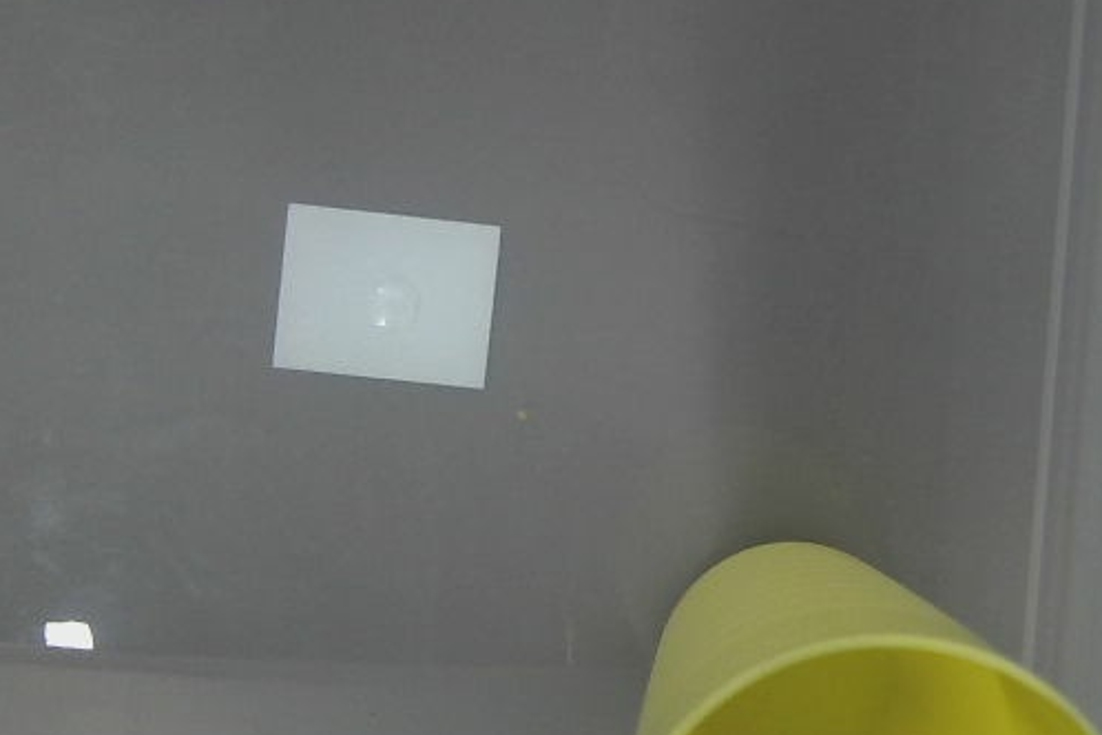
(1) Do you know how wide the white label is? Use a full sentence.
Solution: The width of the white label is 0.045 m.
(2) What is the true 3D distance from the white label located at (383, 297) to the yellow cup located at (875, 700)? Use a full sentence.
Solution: The straight-line distance between the white label and the yellow cup is 0.135 m.
